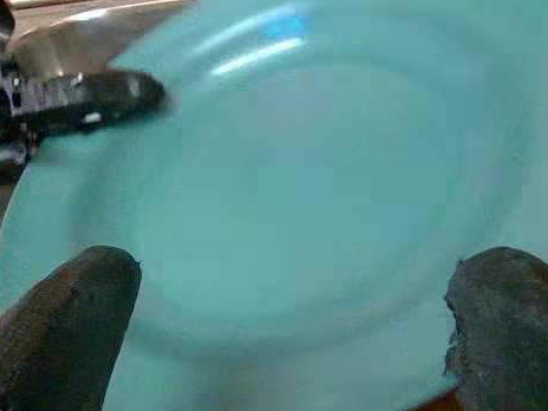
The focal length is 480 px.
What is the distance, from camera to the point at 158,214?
0.644ft

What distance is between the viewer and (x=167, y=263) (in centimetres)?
17.7

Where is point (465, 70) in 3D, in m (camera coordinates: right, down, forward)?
(0.072, -0.051, 0.182)

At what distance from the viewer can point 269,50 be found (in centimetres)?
24.0

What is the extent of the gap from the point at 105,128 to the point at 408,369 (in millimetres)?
193

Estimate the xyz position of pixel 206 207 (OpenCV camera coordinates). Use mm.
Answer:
(-28, 1, 191)

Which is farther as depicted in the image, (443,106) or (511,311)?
(443,106)

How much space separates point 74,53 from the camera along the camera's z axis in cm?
52.2

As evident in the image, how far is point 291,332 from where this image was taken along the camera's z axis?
0.452ft

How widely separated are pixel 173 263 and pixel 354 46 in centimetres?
13.2

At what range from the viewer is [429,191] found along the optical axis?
0.518 feet

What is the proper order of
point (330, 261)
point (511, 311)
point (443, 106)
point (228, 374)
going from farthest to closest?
point (443, 106) > point (330, 261) > point (228, 374) > point (511, 311)

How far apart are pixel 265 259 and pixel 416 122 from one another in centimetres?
7.8

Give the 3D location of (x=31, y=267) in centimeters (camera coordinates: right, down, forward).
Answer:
(-9.3, 2.4, 17.7)

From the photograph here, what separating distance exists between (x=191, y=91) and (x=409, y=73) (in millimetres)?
110

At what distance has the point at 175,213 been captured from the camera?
7.65 inches

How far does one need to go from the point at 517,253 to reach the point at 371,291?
2.04 inches

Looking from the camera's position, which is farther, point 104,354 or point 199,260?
point 199,260

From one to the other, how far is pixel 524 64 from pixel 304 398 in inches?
5.39

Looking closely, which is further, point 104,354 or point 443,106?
point 443,106

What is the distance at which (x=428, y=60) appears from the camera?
19.7 centimetres

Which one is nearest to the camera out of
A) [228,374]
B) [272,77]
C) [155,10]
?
[228,374]

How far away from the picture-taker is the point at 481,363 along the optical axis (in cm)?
8.6
